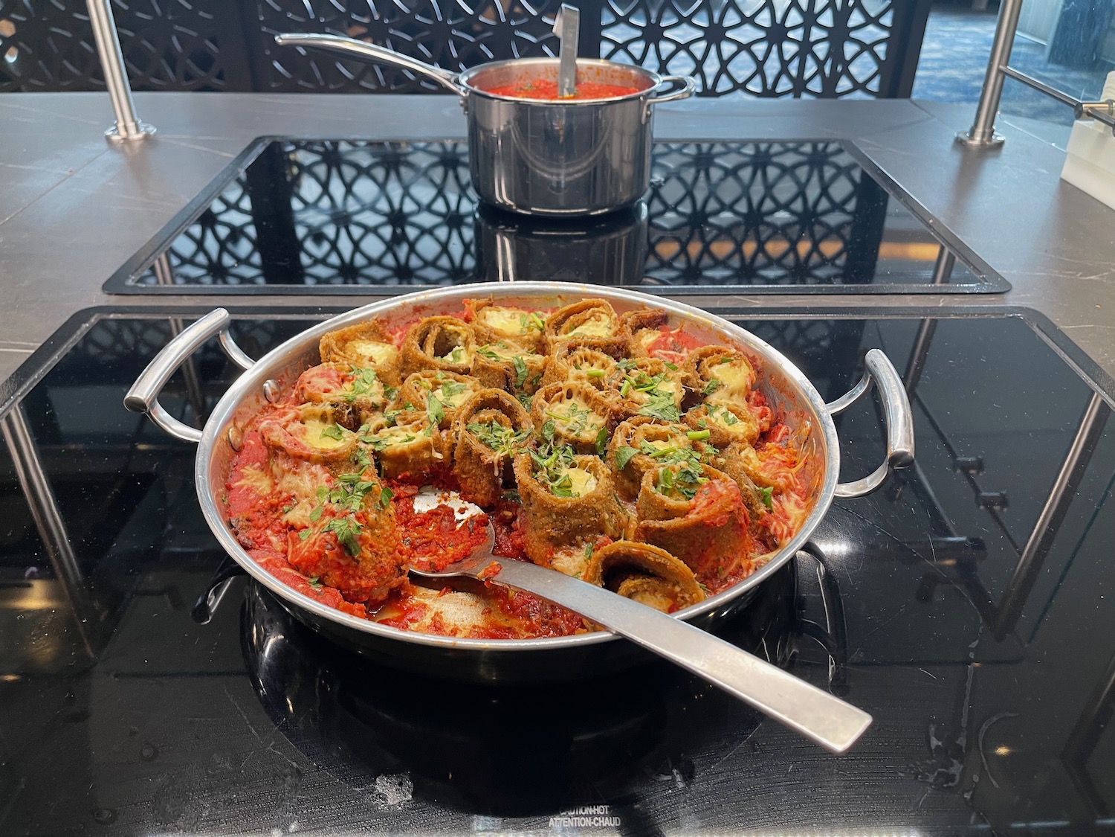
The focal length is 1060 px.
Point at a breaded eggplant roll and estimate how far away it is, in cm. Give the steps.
Location: (566, 507)
Edge pixels: (552, 450), (581, 573)
Span in the image = √((581 − 552)² + (573 − 450)²) = 126 px
Physical span ≈ 6.9 cm
Depth = focal length × physical span ÷ span in the image = 1060 × 6.9 ÷ 126 = 58.0 cm
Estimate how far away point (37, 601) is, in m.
0.59
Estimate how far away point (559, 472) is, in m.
0.60
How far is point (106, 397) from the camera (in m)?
0.75
